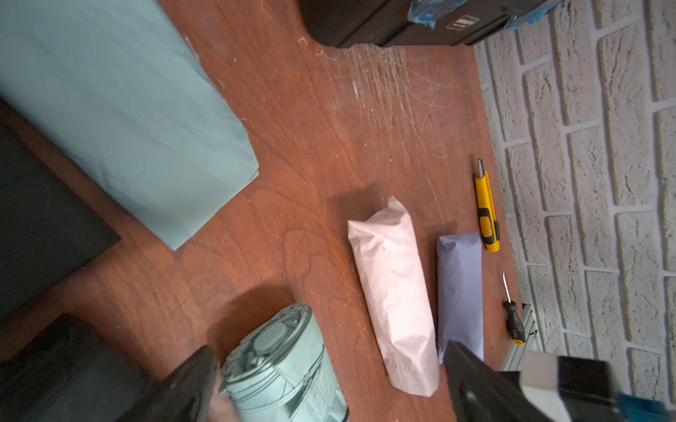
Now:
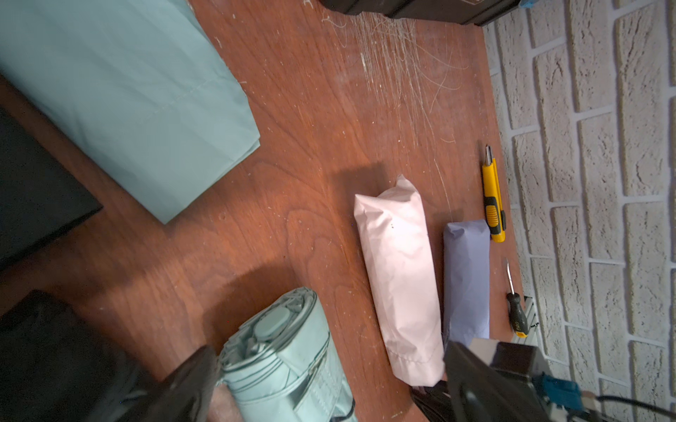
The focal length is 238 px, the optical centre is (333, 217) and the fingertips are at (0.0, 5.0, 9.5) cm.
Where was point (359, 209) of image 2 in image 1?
[352, 233]
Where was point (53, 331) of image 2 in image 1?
[81, 350]
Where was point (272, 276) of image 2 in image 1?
[271, 293]
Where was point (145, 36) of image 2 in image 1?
[158, 88]
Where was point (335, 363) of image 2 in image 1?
[329, 373]
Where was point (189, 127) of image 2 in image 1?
[196, 164]
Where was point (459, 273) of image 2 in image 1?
[451, 284]
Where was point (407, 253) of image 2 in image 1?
[399, 272]
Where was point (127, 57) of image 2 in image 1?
[143, 108]
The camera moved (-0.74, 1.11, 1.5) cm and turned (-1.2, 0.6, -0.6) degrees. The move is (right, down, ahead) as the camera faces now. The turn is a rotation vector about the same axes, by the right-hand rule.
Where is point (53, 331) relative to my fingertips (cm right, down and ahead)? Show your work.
Match in image 1: (81, 350)
Lens distortion: small
Without the rotation = (81, 350) rotated by (1.2, -0.6, 0.6) degrees = (77, 342)
Parallax in x = 77 - 53 = 24 px
Pixels from centre = 77 - 333 = -256 px
Depth = (focal length * move right - pixels from centre * move ahead) / parallax = (238 * (-0.74) - (-256) * 1.5) / 24 = (-176.12 - (-384)) / 24 = 207.88 / 24 = 8.7 cm
Right of the camera ≈ -10.3 cm
Down from the camera ≈ 3.9 cm
Offset = (right, down, depth) - fingertips = (-10.3, 3.9, 8.7) - (0.0, 5.0, 9.5) = (-10.3, -1.1, -0.8) cm
Is that point where the fingertips would close? no
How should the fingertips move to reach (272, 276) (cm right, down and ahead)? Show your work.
Match in image 1: (271, 293)
Lens distortion: small, but non-square pixels can throw off triangulation
Depth ≈ 16.9 cm
Right of the camera ≈ -4.3 cm
Down from the camera ≈ 3.9 cm
Offset = (right, down, depth) - fingertips = (-4.3, 3.9, 16.9) - (0.0, 5.0, 9.5) = (-4.3, -1.1, 7.4) cm
Is that point where the fingertips would close? no
